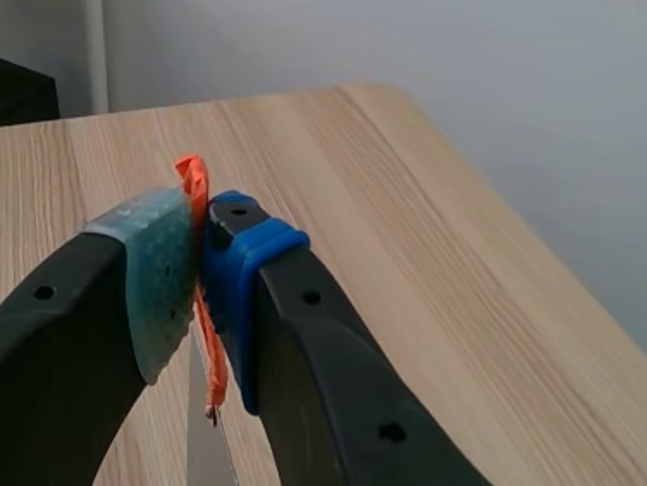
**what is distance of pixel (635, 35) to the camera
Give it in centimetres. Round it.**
roughly 84 centimetres

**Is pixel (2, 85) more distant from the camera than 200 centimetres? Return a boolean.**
false

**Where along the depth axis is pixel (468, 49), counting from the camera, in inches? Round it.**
roughly 37 inches

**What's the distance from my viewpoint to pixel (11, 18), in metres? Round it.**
roughly 1.18 metres

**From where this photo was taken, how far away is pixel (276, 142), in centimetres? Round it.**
roughly 70 centimetres

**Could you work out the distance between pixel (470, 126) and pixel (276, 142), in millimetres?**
roughly 412 millimetres

